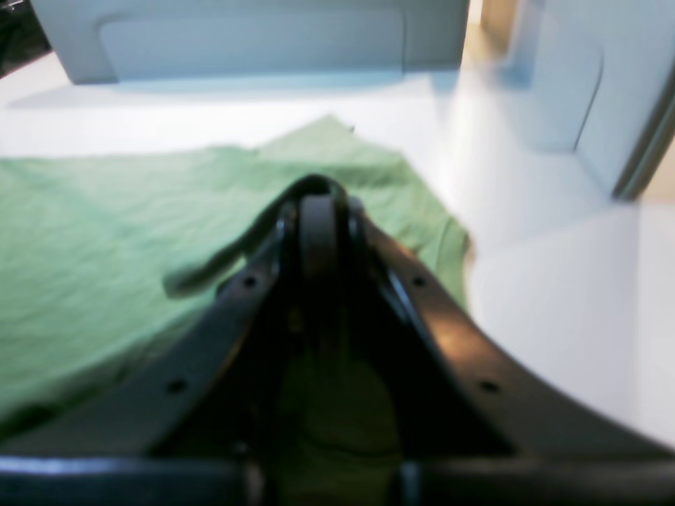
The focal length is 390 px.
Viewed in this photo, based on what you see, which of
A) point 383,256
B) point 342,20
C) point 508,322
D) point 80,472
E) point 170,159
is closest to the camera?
point 80,472

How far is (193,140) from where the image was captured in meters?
0.543

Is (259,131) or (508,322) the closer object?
(508,322)

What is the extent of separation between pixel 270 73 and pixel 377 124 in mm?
314

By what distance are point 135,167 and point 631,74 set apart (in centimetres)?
55.1

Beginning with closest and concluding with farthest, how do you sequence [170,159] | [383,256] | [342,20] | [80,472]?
[80,472]
[383,256]
[170,159]
[342,20]

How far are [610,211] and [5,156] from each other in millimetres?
760

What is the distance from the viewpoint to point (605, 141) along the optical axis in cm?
40.5

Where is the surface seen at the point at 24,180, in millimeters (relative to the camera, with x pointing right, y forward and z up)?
(-396, 484, 92)

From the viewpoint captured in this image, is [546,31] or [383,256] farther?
[546,31]

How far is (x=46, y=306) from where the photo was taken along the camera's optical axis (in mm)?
321

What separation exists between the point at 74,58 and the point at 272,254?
0.888 meters

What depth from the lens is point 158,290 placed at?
33.0 centimetres

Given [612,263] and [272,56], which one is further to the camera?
[272,56]

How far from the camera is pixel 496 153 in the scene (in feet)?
1.555

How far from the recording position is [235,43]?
0.709 metres

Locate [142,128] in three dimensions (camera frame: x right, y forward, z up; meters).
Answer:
(-0.297, 0.585, 0.189)

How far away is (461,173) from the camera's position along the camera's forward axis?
17.40 inches

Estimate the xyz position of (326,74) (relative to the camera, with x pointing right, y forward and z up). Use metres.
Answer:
(-0.021, 0.728, 0.338)

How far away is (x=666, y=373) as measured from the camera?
0.255 metres

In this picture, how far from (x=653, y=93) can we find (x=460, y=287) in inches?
9.48

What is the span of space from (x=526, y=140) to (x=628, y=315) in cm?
27.8

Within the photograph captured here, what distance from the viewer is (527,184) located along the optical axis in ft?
1.383
